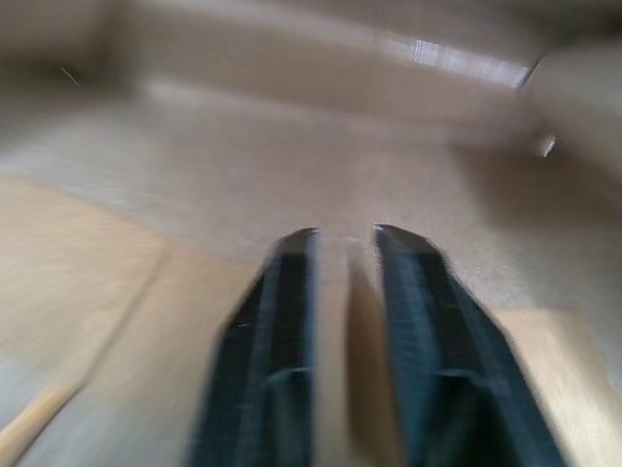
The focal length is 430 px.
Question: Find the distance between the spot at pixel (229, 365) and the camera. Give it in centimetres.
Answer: 6.3 cm.

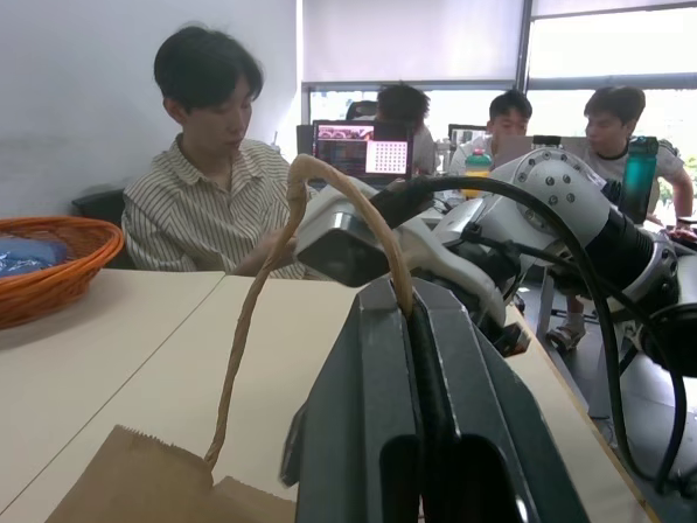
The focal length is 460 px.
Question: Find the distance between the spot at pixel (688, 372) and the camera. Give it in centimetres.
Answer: 30.1 cm.

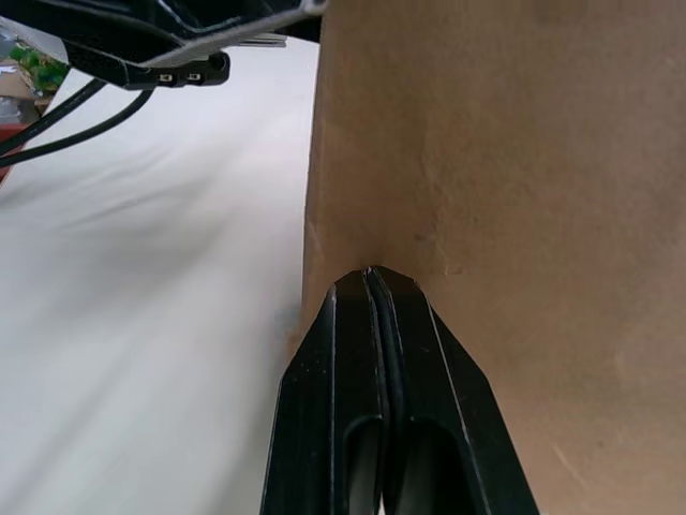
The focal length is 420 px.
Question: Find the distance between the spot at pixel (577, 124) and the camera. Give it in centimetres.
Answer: 7.9 cm.

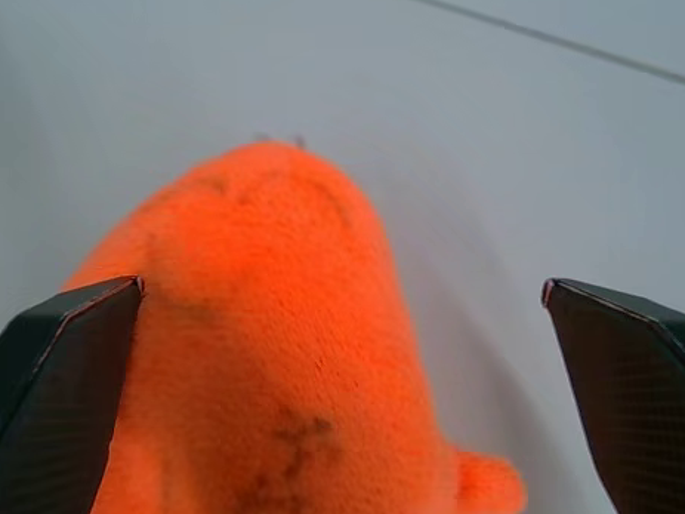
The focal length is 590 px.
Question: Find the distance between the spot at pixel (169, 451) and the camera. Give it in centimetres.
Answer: 9.1 cm.

